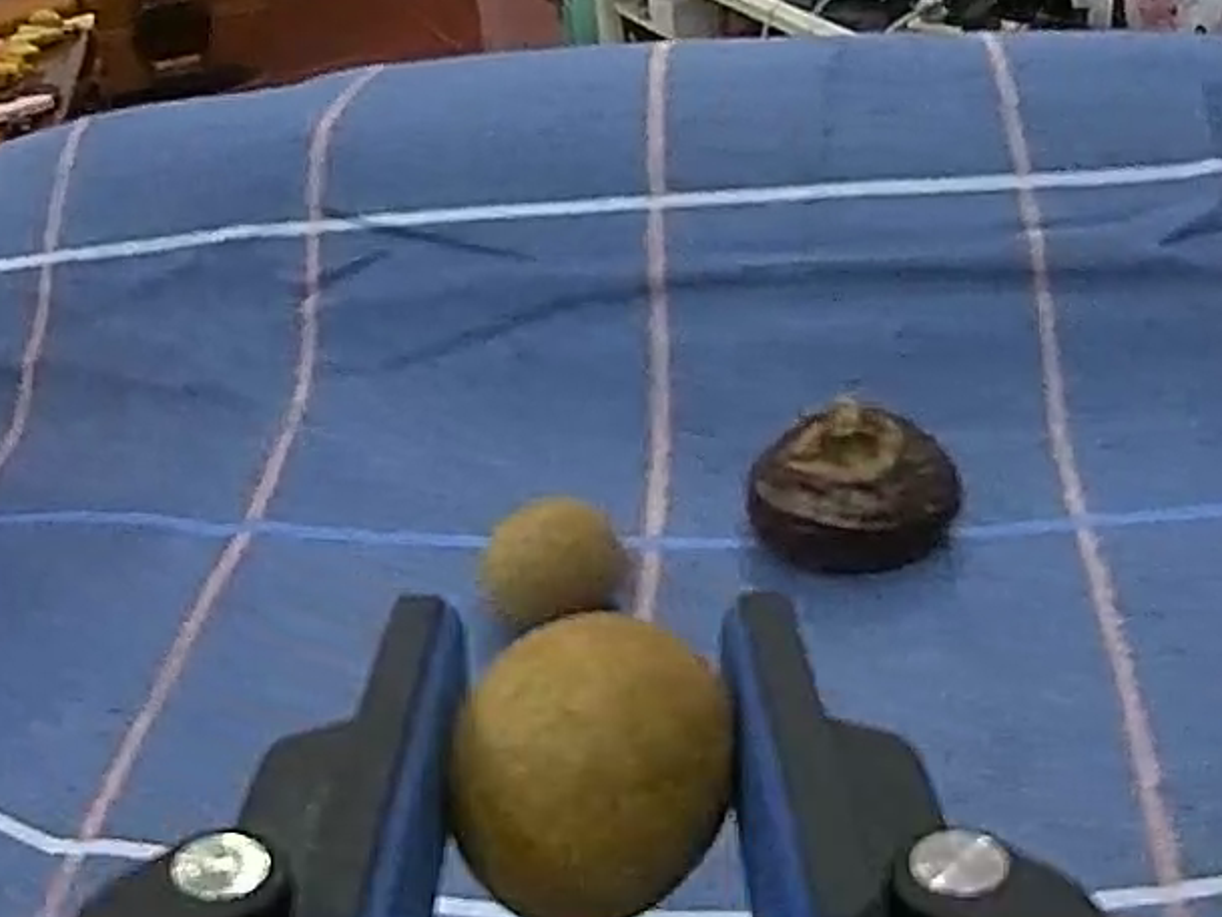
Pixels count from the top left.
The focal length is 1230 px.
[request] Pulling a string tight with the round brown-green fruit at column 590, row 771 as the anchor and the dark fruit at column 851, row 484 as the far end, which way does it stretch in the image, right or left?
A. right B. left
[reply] A.
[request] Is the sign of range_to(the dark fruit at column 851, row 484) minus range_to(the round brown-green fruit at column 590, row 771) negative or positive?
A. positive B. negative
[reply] A.
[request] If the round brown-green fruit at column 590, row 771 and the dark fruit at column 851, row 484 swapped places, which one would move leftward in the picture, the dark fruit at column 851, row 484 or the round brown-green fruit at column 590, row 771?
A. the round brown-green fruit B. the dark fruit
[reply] B.
